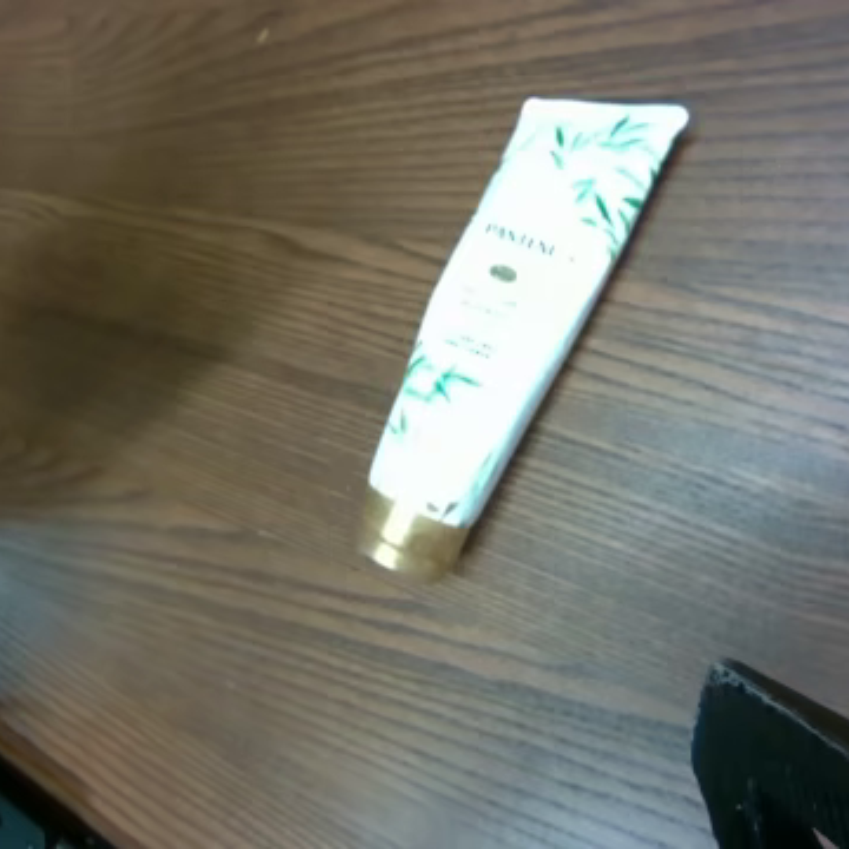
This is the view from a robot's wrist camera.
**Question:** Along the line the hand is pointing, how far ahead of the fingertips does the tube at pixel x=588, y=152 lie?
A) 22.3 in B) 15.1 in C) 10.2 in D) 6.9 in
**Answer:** C

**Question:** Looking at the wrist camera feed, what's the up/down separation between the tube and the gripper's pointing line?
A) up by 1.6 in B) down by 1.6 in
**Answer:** A

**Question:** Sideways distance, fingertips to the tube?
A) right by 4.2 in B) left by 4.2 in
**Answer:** A

